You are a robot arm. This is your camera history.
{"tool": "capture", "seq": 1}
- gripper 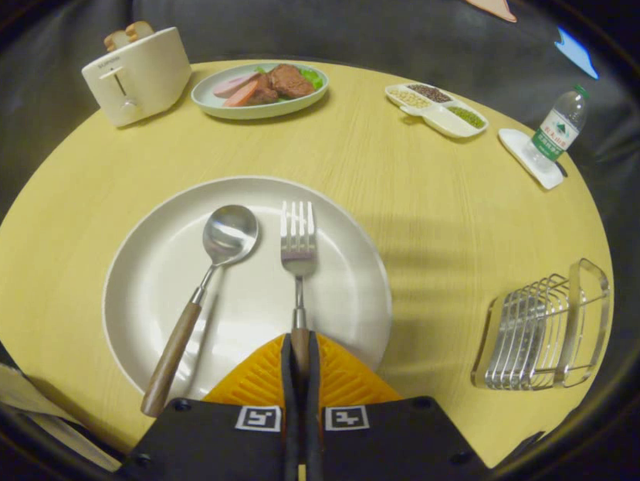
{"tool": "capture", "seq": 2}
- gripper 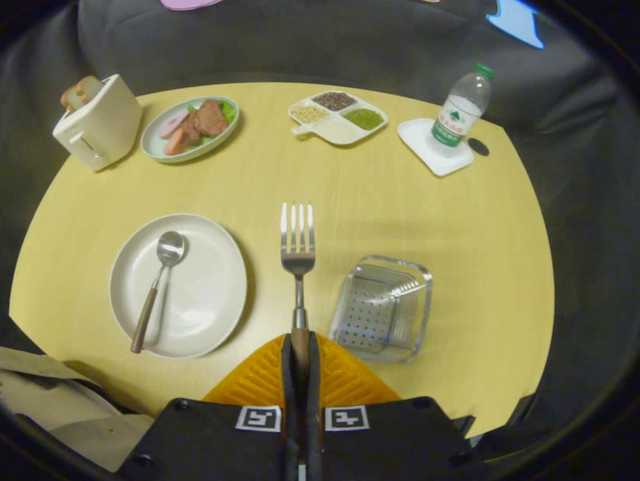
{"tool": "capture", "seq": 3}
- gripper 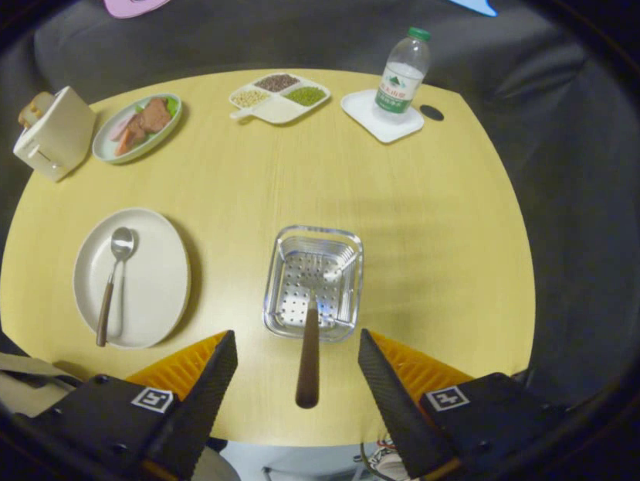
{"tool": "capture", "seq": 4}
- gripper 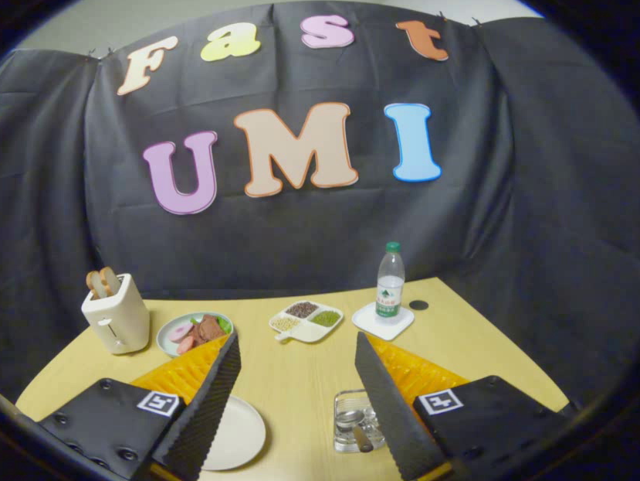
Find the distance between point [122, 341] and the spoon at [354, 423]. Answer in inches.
22.1 in
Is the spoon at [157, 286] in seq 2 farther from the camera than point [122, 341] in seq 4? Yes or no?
no
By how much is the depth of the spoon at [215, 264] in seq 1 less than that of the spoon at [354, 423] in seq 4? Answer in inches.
3.6 in
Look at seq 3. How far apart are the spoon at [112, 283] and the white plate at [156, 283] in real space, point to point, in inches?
2.8 in
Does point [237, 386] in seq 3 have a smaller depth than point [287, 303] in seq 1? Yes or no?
no
